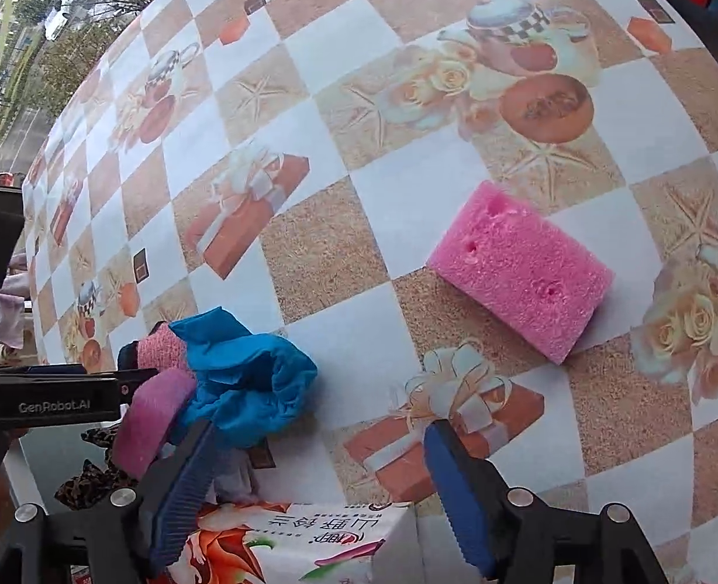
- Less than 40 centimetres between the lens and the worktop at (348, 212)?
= yes
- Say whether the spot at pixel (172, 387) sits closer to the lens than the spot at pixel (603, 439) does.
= no
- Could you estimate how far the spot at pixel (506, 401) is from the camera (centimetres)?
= 15.4
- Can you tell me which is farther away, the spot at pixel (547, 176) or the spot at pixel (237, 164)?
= spot at pixel (237, 164)
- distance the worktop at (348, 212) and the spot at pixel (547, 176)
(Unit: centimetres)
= 10.5
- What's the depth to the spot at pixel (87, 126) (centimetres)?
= 31.7
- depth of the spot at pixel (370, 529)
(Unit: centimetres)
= 14.0
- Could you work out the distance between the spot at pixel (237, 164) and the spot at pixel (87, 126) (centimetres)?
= 29.2
